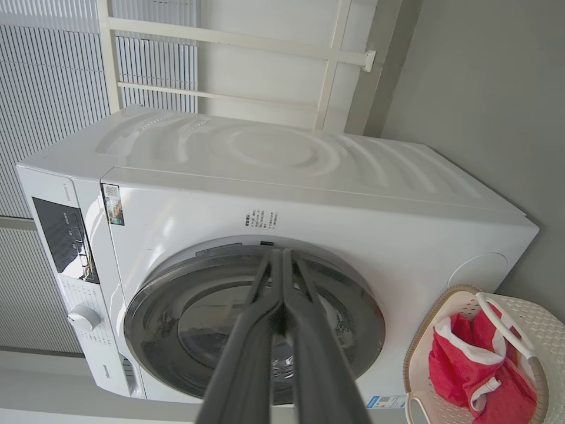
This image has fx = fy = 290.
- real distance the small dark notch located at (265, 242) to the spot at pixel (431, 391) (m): 0.487
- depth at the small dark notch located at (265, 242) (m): 0.456
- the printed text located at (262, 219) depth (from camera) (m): 0.452
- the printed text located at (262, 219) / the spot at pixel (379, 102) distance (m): 0.954
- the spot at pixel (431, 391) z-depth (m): 0.578
